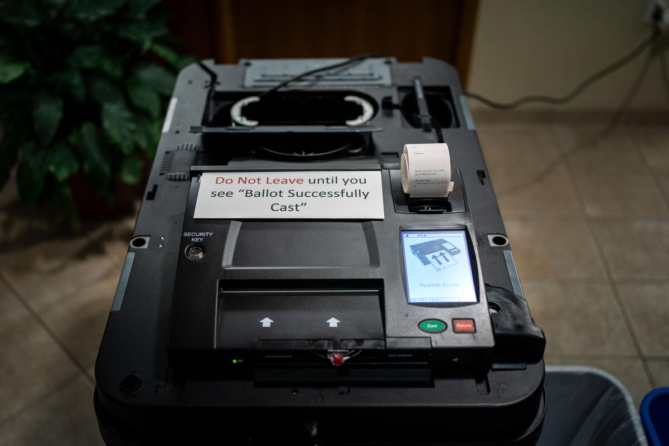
Q: Kindly provide the distance between the ballot scanner slot at (299, 315) and the touchscreen display at (437, 267). Answer in m. No need to be exact. Answer in a sentence.
A: Measured in 3D, the distance from the ballot scanner slot at (299, 315) to the touchscreen display at (437, 267) is 0.2 metres.
Q: Give me the width of the touchscreen display, please. Answer in m. No need to be exact. Tell me briefly.
A: The touchscreen display is approximately 0.1 metres in width.
Q: What's the real length of the white paper sign, longest dimension, in m? No need to be exact. Answer in a sentence.
A: The physical length of the white paper sign comes to roughly 0.3 metres.
Q: What is the maximum extent of the ballot scanner slot at (299, 315), in m? No need to be exact. Answer in a sentence.
A: In real life, the ballot scanner slot at (299, 315) is about 0.2 metres long.
